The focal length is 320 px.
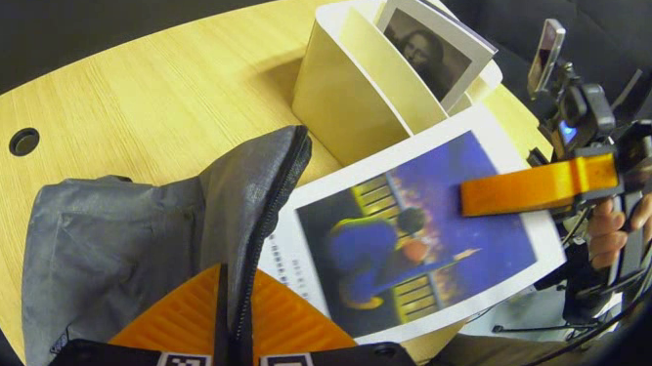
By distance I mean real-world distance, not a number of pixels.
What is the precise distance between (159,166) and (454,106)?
430mm

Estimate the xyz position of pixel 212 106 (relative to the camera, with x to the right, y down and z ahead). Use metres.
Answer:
(-0.170, -0.132, 0.439)

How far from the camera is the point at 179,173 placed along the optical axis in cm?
37.3

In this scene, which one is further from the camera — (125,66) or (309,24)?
(309,24)

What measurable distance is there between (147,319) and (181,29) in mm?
616

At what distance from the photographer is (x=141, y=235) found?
11.41 inches

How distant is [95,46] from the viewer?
1.259ft

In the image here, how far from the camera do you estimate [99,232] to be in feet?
0.885

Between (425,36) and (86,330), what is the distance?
0.574m

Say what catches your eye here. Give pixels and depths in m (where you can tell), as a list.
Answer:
- book [415, 233]
- grey schoolbag [131, 243]: 0.282 m
- pale wooden desk [131, 86]: 0.404 m
- cream bookshelf [347, 77]: 0.366 m

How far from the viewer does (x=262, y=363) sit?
2.85 inches

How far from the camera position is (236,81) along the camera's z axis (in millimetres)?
479

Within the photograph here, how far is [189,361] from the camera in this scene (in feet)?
0.215

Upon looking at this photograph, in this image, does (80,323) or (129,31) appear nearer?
(80,323)

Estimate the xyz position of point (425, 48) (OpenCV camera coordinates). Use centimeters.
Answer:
(15.6, -20.3, 39.3)

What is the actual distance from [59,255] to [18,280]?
9.5 cm

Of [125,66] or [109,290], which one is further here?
[125,66]

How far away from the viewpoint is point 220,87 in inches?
18.22
